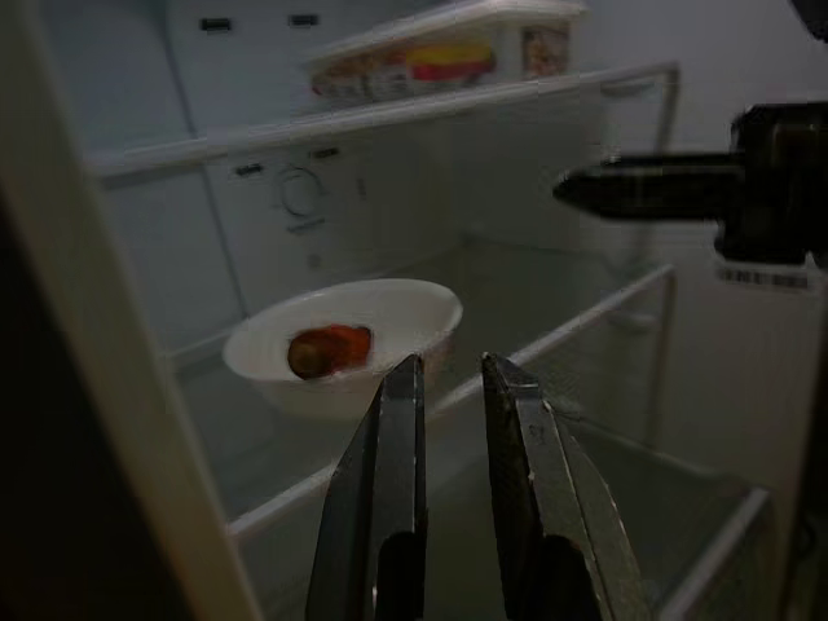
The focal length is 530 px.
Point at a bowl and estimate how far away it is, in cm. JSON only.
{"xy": [412, 316], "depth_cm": 41.4}
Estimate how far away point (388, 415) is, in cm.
8.6
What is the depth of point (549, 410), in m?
0.084
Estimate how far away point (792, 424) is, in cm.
49.0
